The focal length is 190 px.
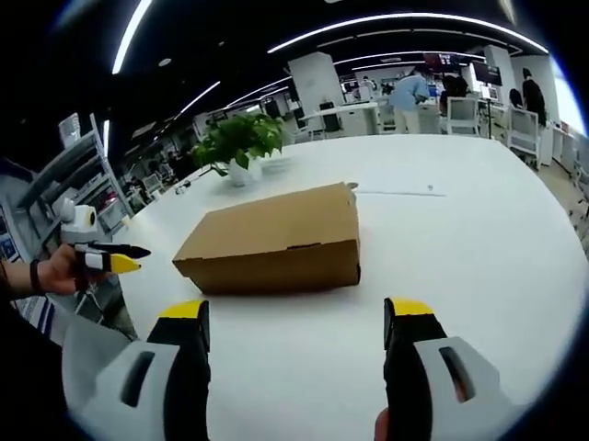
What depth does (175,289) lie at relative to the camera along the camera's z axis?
0.351m

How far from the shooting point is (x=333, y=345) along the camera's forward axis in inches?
7.49

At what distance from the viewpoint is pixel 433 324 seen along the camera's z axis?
0.065 metres

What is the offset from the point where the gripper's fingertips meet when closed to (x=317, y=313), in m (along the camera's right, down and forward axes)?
(0.019, 0.074, 0.108)

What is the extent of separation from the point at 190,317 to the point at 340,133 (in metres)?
4.459

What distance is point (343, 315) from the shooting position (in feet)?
0.726

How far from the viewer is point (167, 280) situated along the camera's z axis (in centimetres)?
38.6

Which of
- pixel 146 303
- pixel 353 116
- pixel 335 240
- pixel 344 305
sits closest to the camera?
pixel 335 240

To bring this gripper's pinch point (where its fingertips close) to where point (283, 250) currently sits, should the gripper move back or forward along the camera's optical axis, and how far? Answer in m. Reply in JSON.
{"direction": "forward", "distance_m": 0.097}

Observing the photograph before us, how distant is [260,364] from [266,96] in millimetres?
6287

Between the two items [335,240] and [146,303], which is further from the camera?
[146,303]

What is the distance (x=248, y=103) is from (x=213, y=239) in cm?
614.0

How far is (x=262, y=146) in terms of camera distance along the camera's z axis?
2.254 ft

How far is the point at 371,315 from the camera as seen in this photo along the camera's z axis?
0.683ft

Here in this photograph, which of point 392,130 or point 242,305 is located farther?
point 392,130

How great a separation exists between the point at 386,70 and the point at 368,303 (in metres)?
6.475

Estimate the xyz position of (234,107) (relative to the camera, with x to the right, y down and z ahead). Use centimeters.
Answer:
(-189.4, -343.4, 512.0)

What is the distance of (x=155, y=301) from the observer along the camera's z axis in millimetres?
331

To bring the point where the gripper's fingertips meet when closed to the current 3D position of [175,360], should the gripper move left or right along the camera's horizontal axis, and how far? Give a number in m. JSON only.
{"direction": "left", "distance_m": 0.056}

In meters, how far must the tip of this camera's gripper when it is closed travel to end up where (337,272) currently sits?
0.121

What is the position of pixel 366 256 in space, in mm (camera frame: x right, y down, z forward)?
(114, 63, 292)

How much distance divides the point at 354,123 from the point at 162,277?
122.83 inches

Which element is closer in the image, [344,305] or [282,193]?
[344,305]

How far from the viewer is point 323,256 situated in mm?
224

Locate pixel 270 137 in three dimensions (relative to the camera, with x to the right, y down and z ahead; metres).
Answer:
(-0.093, -0.297, 0.674)

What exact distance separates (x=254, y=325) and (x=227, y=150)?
581mm

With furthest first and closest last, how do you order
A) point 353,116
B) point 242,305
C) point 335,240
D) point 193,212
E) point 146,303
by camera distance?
point 353,116 > point 193,212 > point 146,303 > point 242,305 > point 335,240
